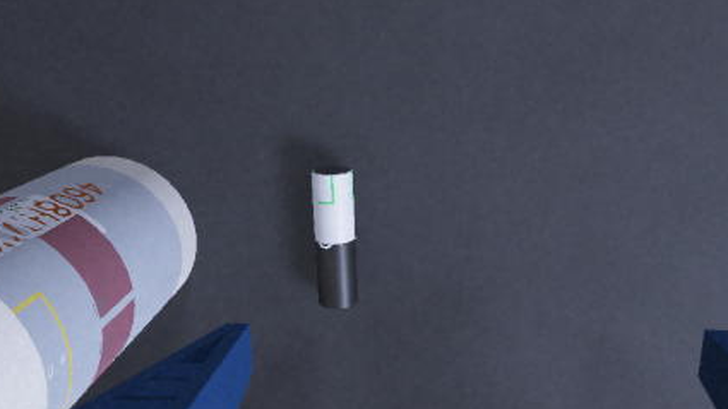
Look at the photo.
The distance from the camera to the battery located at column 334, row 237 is 0.251 m.
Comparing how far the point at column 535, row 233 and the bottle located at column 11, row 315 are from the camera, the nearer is the bottle located at column 11, row 315.
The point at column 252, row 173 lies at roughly 0.263 m from the camera.
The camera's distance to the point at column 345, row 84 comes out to 0.250 m.
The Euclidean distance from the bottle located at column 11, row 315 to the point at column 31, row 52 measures 0.126 m.
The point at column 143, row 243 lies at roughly 0.230 m from the camera.
